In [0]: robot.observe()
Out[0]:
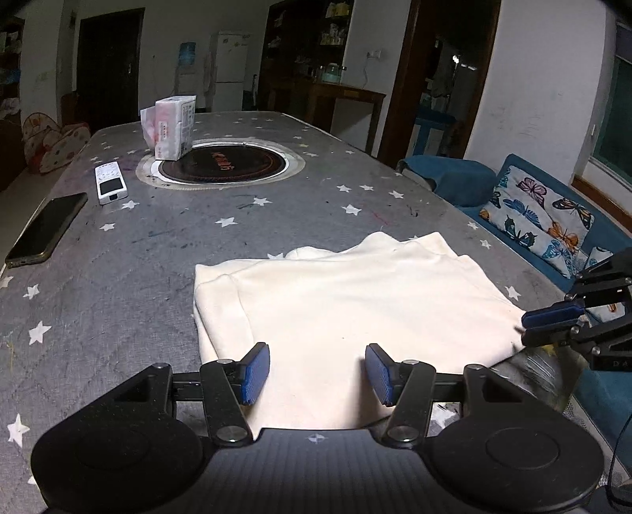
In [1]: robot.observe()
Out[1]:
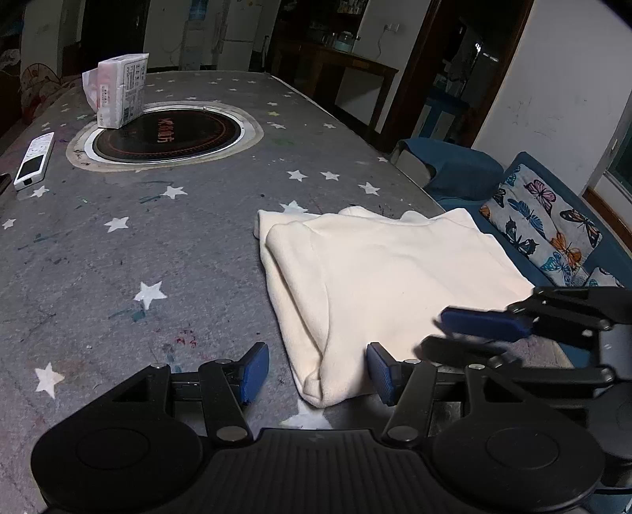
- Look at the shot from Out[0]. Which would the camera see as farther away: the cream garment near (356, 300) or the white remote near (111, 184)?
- the white remote
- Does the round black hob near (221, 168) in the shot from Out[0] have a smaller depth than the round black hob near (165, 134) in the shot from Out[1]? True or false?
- false
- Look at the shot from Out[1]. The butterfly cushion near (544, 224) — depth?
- 107.3 cm
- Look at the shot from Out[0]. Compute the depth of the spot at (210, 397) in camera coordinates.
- 7.6 cm
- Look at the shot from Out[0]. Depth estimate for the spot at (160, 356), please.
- 17.5 cm
